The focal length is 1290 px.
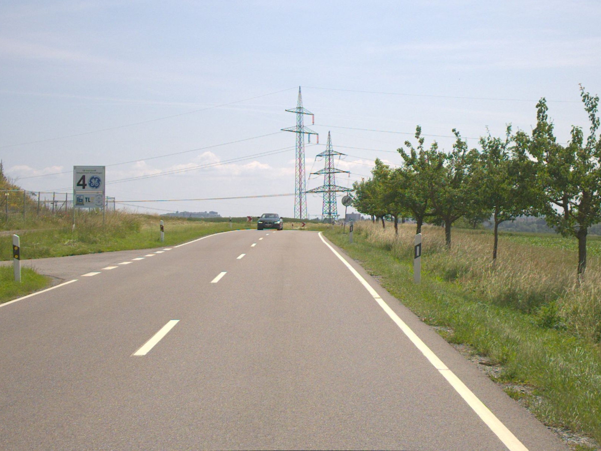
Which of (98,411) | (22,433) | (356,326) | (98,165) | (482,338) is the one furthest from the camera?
(98,165)

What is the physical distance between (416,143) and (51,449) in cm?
3756

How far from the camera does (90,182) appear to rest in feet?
177

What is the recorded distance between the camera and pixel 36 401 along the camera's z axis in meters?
10.3

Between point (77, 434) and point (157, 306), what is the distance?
427 inches

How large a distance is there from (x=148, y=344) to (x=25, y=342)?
157cm

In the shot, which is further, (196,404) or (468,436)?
(196,404)

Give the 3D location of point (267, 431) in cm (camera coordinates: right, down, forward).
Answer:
(-23, 140, 879)

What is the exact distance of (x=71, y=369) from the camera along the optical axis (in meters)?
12.2

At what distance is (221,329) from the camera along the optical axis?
52.6 feet

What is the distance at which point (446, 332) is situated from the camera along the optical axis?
16.5 meters

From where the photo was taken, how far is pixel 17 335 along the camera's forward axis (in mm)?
15578

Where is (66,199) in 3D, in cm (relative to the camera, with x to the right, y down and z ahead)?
(-1371, -150, 7551)

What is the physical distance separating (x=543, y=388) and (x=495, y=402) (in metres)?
1.27

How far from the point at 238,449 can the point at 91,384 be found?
10.7 ft

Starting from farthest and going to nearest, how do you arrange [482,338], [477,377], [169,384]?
1. [482,338]
2. [477,377]
3. [169,384]

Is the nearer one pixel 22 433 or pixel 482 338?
pixel 22 433

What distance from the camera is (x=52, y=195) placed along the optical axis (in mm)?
72274

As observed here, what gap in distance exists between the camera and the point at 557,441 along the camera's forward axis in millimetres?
8526

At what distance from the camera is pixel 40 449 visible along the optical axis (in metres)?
8.06

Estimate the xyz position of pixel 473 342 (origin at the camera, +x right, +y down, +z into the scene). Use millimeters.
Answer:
(2014, 1350, 14946)

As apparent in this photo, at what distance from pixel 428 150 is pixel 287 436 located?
36844 mm

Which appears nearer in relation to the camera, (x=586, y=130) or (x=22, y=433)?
(x=22, y=433)
